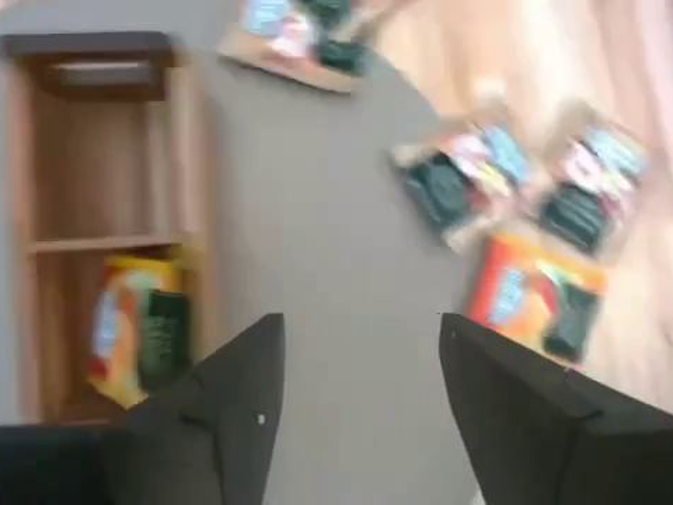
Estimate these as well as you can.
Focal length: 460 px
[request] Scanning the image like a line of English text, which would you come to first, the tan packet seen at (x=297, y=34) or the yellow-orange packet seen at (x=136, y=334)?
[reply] The yellow-orange packet
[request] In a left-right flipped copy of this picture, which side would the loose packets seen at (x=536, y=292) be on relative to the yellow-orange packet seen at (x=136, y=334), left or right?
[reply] Left
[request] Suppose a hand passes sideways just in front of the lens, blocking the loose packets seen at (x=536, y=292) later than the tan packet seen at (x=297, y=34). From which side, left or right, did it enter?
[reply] Left
